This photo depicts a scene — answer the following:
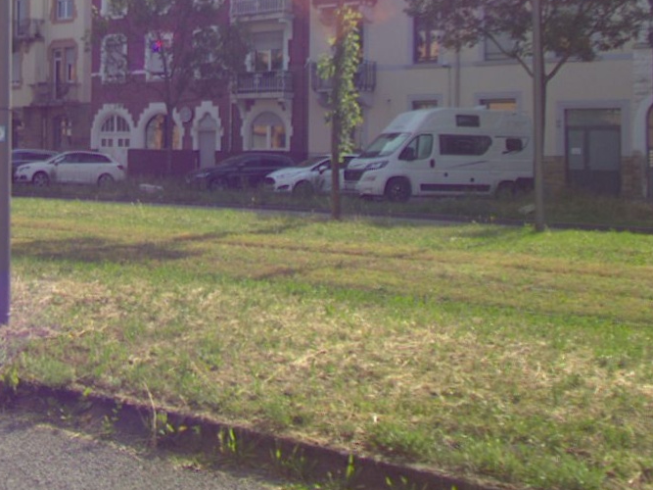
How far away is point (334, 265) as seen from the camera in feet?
36.3

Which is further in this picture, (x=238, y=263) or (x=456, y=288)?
(x=238, y=263)

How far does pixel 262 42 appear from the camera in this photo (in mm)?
42367

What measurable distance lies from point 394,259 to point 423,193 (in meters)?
17.1

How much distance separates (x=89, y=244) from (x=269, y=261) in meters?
2.73

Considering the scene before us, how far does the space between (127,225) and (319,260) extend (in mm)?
5126

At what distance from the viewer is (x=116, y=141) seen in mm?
46584

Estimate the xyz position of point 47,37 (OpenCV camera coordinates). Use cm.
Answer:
(-1399, -1017, 4795)

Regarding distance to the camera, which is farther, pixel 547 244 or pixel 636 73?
pixel 636 73

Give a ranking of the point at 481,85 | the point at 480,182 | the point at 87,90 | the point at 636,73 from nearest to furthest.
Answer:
1. the point at 480,182
2. the point at 636,73
3. the point at 481,85
4. the point at 87,90

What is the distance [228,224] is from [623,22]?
17538 millimetres

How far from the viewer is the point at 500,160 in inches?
1172

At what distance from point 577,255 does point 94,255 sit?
19.1ft

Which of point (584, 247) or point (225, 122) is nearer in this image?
point (584, 247)

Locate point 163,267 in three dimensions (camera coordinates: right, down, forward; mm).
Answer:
(-1642, 244, 10051)

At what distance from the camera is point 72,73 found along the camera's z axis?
50.4m

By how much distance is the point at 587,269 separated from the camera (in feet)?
38.4

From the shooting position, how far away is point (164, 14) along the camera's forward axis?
36.1 meters

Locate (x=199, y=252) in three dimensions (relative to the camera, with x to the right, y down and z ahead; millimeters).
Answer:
(-1555, 111, 12211)

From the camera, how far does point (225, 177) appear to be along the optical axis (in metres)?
31.9

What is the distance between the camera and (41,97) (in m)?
48.1

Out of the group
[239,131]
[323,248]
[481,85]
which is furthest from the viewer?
[239,131]

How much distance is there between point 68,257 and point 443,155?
62.6ft
